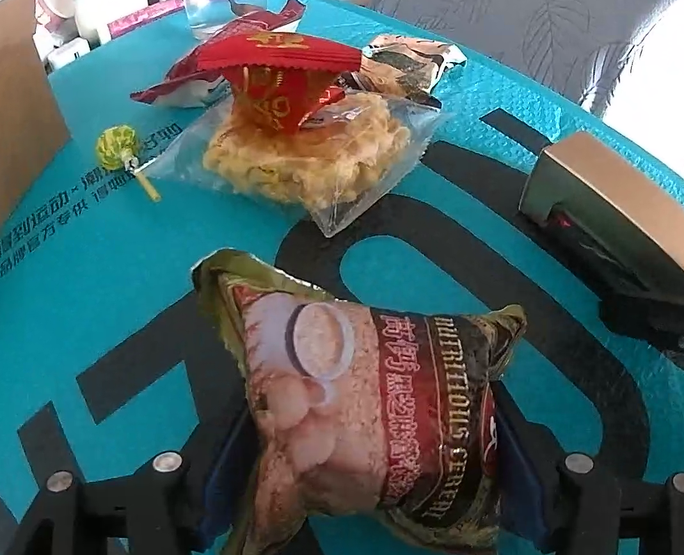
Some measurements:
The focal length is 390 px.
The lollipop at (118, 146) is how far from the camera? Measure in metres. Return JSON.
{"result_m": 0.174}
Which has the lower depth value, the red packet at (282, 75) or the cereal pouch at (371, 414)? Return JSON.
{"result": "cereal pouch"}
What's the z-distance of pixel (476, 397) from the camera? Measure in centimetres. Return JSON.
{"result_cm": 7.9}
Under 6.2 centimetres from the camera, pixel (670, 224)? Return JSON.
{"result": false}
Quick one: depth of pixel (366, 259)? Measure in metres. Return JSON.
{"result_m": 0.153}
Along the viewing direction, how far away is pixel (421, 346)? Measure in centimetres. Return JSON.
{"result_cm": 8.2}
